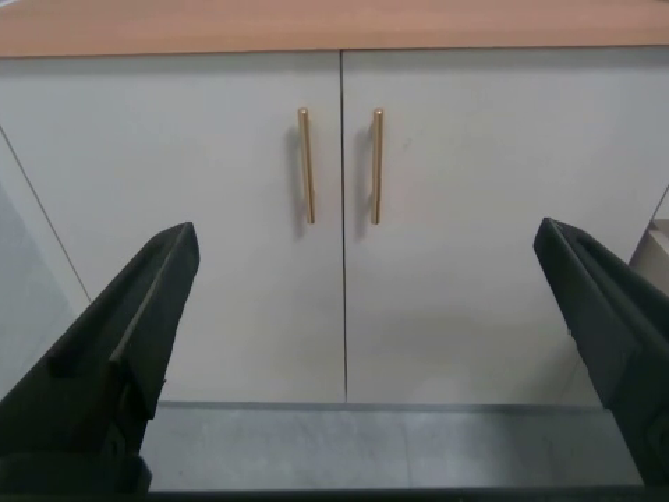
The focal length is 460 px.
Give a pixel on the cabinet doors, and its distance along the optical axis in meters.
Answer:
(337, 209), 0.593 meters

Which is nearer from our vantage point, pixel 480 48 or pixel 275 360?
pixel 480 48

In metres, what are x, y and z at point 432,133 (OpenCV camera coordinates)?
(0.112, -0.135, 0.522)

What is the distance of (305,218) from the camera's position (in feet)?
1.98

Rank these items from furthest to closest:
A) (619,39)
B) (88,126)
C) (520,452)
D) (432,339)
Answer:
(520,452) > (432,339) > (88,126) > (619,39)

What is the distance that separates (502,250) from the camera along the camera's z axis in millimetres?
628

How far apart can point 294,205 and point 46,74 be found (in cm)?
31.1

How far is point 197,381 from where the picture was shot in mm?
841

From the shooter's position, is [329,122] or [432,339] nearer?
[329,122]

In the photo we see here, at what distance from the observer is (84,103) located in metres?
0.51

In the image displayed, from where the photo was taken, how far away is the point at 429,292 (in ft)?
2.24

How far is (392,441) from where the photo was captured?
0.92 metres

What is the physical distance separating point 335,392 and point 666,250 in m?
0.58

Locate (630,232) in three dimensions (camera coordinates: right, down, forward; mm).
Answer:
(396, -25, 601)

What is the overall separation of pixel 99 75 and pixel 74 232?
0.24 meters

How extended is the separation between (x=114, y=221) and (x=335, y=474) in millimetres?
622

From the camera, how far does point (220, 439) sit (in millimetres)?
933

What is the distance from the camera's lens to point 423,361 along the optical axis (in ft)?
2.61
